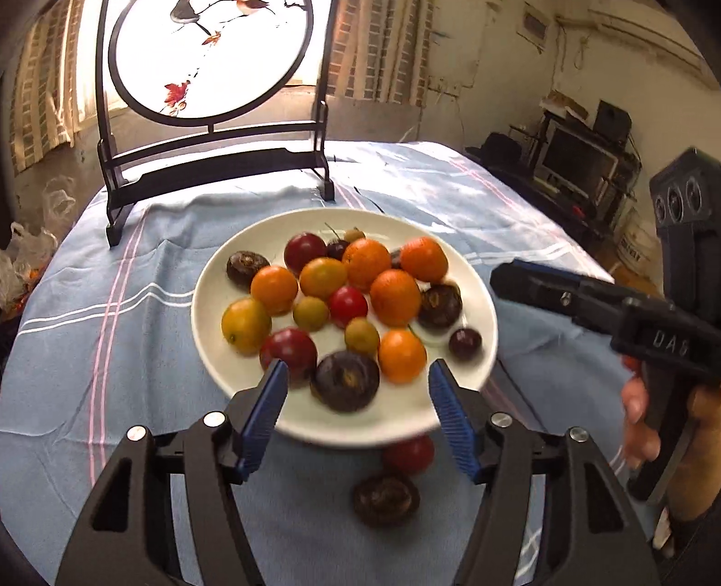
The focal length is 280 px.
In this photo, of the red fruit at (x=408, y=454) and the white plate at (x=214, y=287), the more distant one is the white plate.
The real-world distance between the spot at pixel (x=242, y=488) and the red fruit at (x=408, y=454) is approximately 10.6 cm.
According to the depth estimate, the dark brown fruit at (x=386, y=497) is 12.8 cm from the camera.
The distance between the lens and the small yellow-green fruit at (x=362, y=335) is 19.8 cm.
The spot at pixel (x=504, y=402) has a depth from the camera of 20.1 cm.
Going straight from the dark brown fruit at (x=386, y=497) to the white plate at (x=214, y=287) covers 20.5 cm.
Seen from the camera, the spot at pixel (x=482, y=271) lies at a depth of 32.8 cm.
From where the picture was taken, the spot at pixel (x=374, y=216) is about 31.9 cm away.
